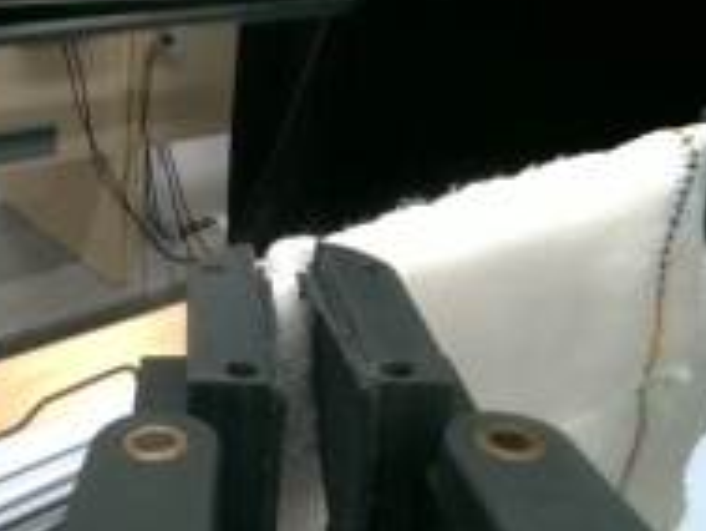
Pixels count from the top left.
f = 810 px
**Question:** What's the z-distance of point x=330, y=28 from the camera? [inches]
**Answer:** 58.2 in

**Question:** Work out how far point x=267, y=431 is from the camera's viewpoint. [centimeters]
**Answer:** 8.1 cm

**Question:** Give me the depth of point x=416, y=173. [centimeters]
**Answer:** 163.4 cm

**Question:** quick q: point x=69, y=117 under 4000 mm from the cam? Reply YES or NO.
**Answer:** YES

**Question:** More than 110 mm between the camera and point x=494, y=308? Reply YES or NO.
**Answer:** YES

